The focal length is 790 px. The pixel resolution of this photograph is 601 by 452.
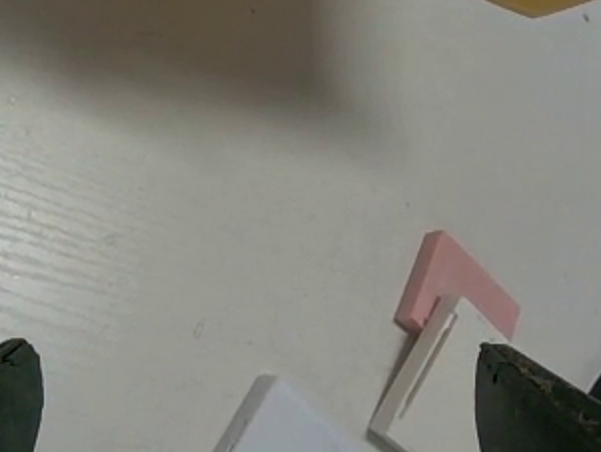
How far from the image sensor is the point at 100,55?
29.4cm

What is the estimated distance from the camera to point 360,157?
1.233 feet

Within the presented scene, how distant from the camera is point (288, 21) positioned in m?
0.359

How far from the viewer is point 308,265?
0.345 metres

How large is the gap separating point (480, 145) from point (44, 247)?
0.259m

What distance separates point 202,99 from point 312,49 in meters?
0.070

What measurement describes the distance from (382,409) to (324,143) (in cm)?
12.4

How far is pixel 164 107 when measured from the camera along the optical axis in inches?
12.17

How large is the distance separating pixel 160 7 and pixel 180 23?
0.010 meters

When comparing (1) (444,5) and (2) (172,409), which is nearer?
(2) (172,409)

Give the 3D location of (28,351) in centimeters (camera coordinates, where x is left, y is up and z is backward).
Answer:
(5.0, -2.3, -14.2)

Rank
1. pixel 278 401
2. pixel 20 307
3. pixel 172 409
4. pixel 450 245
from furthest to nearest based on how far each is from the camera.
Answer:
pixel 450 245 → pixel 278 401 → pixel 172 409 → pixel 20 307

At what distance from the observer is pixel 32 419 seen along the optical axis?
14.2cm

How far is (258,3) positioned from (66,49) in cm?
9.7

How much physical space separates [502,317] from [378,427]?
10.4 cm

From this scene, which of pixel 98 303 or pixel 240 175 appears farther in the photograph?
pixel 240 175

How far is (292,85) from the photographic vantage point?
13.97 inches

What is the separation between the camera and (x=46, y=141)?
10.83 inches

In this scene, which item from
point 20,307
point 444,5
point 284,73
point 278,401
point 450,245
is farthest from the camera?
point 444,5

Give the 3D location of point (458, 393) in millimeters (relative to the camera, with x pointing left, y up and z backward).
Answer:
(-74, -79, -369)

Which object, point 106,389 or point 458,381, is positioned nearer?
point 106,389

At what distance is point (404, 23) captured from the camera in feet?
1.352

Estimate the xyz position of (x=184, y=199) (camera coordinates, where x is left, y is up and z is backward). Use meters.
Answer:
(0.046, 0.010, -0.308)
